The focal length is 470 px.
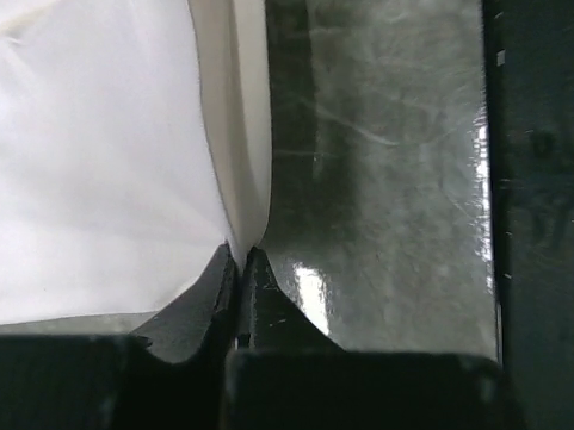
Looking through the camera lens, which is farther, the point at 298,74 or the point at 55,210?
the point at 55,210

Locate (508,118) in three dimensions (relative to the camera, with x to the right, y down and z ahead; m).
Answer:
(0.072, -0.032, 0.155)

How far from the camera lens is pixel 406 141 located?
164mm

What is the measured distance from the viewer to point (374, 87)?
16.1cm

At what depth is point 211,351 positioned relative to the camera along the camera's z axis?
7.2 cm

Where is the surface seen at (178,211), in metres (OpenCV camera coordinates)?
(-0.045, -0.002, 0.189)

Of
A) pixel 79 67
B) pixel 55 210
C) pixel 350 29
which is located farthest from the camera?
pixel 55 210

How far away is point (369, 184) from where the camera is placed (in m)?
0.170

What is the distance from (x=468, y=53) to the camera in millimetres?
153

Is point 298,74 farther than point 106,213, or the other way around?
point 106,213

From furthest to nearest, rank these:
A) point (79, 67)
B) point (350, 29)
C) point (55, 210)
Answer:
point (55, 210), point (79, 67), point (350, 29)

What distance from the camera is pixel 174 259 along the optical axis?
19.6cm

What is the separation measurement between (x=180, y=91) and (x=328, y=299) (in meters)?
0.098

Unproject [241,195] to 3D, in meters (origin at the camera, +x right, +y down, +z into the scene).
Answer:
(-0.016, -0.007, 0.167)

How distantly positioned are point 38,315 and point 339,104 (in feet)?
0.564

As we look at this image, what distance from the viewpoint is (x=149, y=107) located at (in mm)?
179

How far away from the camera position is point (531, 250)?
6.41 inches

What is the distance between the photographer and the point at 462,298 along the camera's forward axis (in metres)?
0.174

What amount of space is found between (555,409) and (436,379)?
17.7 centimetres

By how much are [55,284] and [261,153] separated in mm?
120

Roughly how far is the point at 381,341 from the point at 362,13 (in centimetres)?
12.1

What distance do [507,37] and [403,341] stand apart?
11.3 centimetres

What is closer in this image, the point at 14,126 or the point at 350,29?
the point at 350,29
